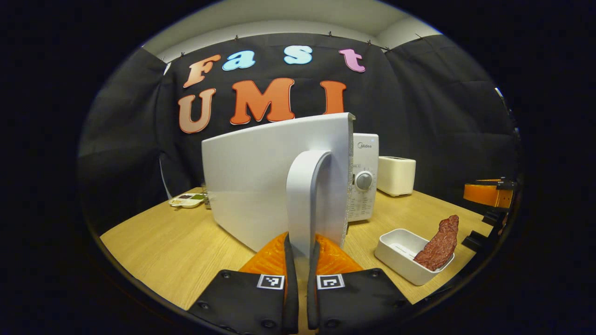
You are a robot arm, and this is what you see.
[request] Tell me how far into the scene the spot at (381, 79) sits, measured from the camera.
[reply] about 27 inches
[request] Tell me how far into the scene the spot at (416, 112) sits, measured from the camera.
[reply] about 26 inches
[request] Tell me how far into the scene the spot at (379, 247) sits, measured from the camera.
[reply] about 8 inches
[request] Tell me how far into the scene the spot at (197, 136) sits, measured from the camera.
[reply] about 30 inches
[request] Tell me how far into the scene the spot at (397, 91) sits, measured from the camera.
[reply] about 27 inches
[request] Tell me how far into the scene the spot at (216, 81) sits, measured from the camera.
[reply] about 28 inches
